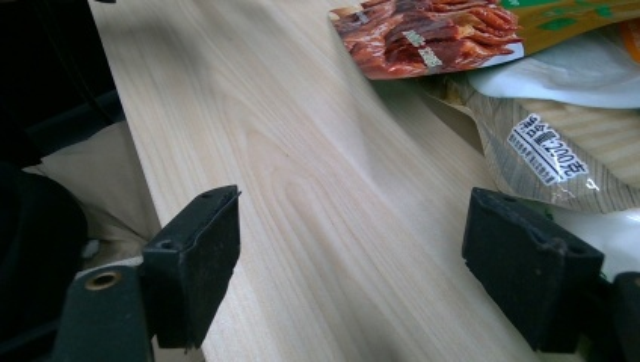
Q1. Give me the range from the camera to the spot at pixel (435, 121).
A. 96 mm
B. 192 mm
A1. B. 192 mm

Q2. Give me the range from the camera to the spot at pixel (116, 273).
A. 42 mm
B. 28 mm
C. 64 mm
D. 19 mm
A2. C. 64 mm

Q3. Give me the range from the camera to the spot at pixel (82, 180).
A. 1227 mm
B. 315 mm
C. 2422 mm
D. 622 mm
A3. B. 315 mm

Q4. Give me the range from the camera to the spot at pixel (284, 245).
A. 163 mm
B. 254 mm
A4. A. 163 mm

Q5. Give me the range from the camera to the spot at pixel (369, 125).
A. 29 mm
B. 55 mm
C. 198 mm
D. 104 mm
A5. C. 198 mm

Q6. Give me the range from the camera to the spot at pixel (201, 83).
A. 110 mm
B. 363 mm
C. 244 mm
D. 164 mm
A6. C. 244 mm

